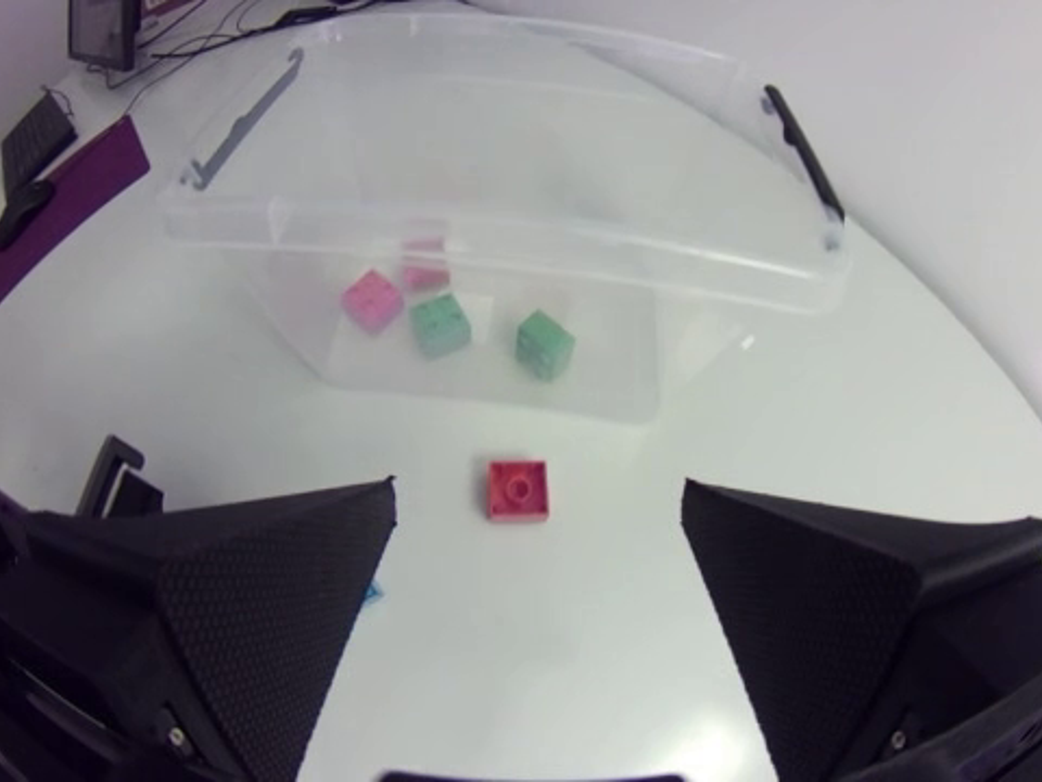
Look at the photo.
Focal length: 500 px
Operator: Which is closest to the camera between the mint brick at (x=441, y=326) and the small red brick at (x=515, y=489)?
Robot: mint brick
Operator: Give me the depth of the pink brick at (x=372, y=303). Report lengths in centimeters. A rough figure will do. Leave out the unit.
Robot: 21
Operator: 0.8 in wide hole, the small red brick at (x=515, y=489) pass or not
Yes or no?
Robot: no
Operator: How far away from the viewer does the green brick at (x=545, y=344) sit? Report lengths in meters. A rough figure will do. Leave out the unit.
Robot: 0.23
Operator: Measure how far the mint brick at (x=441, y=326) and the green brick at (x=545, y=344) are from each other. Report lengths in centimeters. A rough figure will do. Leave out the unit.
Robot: 5
